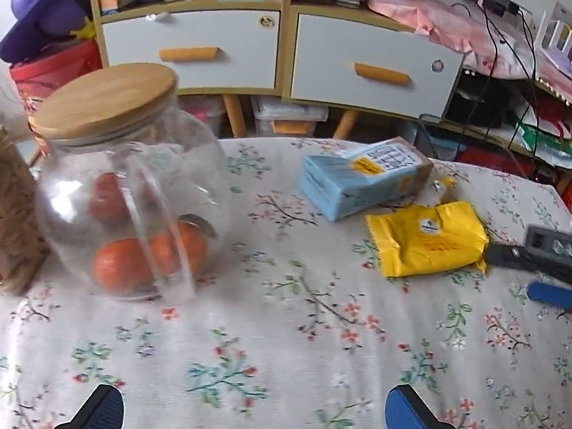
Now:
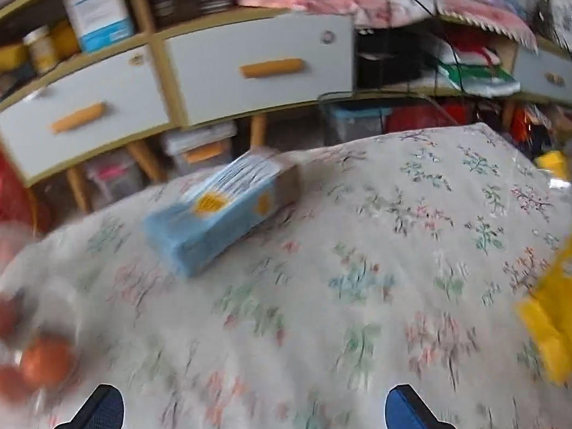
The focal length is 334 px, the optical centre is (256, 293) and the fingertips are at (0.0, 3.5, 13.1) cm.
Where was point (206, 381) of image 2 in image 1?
[343, 309]
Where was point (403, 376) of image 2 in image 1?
[482, 350]
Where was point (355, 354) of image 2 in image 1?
[454, 321]
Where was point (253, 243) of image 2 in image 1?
[383, 212]
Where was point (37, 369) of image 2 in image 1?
[175, 252]
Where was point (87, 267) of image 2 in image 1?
[224, 182]
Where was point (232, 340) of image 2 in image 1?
[368, 281]
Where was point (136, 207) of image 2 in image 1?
[273, 148]
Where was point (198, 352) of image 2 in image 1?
[337, 284]
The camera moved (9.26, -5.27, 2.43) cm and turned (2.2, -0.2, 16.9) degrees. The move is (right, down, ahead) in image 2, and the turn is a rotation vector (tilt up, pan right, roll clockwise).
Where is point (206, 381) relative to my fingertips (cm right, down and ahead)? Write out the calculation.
Same point in image 1: (343, 309)
Lens distortion: small
With the camera's turn undone = (343, 309) rotated by (-2.2, 0.2, -16.9) degrees = (347, 295)
Shift in x = 347 - 206 = 141 px
Pixels from centre = 347 - 256 = 91 px
Depth = (focal length · move right - pixels from centre · move ahead) / shift = (334 · 9.26 - 91 · 2.43) / 141 = (3092.84 - 221.13) / 141 = 2871.71 / 141 = 20.4 cm
Right of the camera ≈ -3.2 cm
Down from the camera ≈ 5.6 cm
From the fingertips = (right, down, depth) - fingertips = (-3.2, 5.6, 20.4) - (0.0, 3.5, 13.1) = (-3.2, 2.1, 7.3) cm
If I closed now, would that point be between the fingertips? no
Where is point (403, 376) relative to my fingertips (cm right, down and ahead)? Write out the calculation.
Same point in image 1: (482, 350)
Lens distortion: too large to triangulate
Depth by eye ≈ 18.6 cm
Right of the camera ≈ 8.9 cm
Down from the camera ≈ 5.1 cm
From the fingertips = (right, down, depth) - fingertips = (8.9, 5.1, 18.6) - (0.0, 3.5, 13.1) = (8.9, 1.6, 5.5) cm
If I closed now, would that point be between the fingertips? no
